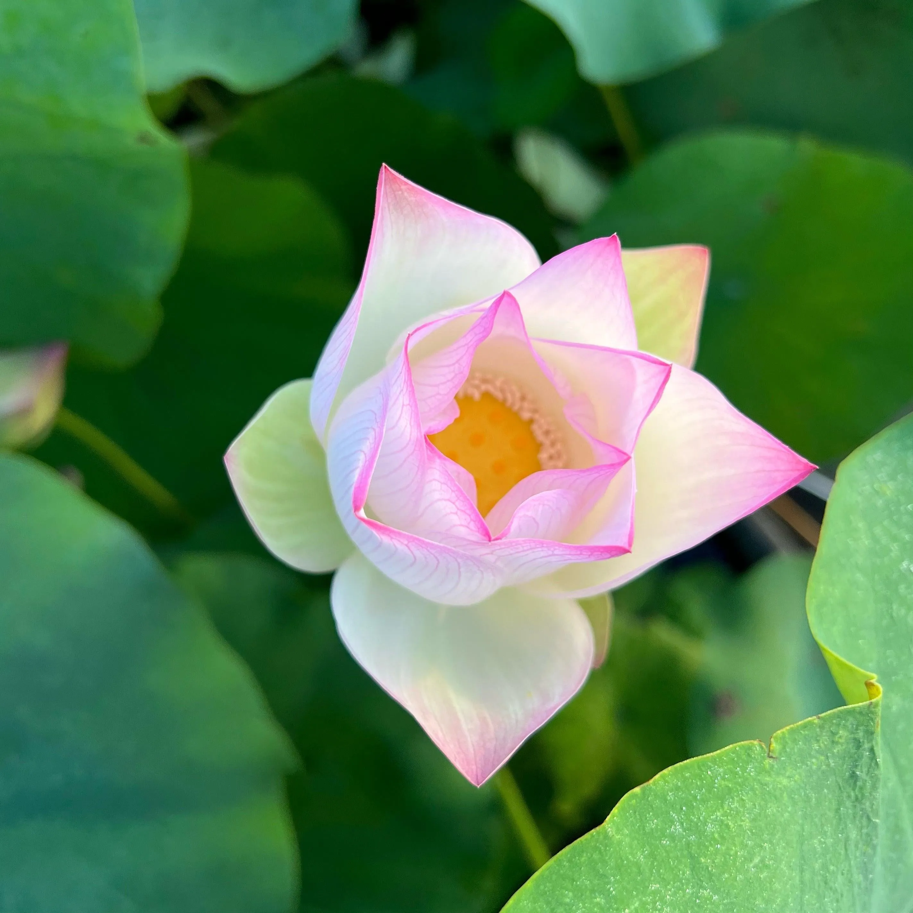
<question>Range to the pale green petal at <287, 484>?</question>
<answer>33.8 cm.</answer>
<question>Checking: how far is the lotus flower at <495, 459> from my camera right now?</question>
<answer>34.3 cm.</answer>
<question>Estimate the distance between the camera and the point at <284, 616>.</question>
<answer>42.2 cm.</answer>
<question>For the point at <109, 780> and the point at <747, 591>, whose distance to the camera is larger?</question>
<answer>The point at <747, 591>.</answer>
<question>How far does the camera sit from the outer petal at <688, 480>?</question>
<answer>32.3 cm.</answer>
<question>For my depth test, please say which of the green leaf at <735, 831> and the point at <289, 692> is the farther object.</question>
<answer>The point at <289, 692>.</answer>
